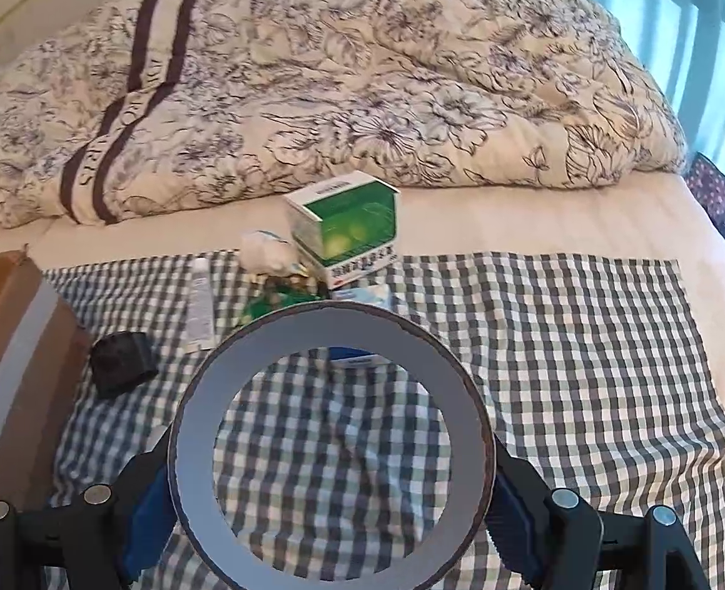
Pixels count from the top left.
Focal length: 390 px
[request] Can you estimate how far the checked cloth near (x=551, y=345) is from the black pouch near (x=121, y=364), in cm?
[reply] Straight line: 40.7 cm.
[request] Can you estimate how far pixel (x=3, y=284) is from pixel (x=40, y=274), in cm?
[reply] Straight line: 7.4 cm.
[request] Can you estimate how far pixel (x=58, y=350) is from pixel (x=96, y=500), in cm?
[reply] Straight line: 35.1 cm.
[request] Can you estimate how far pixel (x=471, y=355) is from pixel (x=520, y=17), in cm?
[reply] Straight line: 58.7 cm.
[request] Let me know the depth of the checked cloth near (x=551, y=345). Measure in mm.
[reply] Looks like 323 mm.
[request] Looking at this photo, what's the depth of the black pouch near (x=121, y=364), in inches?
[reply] 12.4 in.
